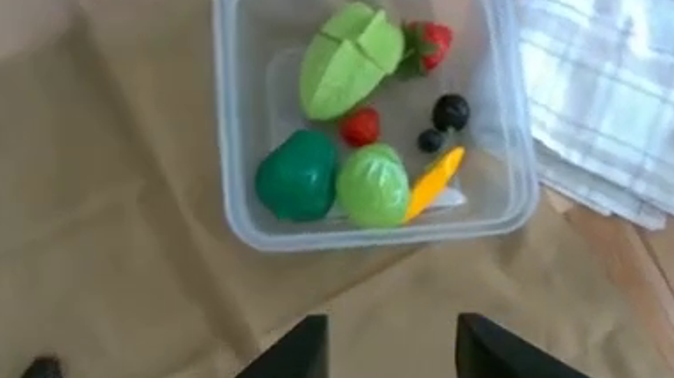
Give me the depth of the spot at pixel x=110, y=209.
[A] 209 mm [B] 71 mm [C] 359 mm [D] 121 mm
C
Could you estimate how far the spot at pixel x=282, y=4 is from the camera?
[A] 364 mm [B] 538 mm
A
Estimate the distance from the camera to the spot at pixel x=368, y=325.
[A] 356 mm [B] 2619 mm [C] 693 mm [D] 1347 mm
A
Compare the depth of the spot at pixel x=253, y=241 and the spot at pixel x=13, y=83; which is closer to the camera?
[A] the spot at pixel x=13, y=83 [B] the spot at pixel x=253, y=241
B
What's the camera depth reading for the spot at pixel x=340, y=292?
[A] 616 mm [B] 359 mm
B
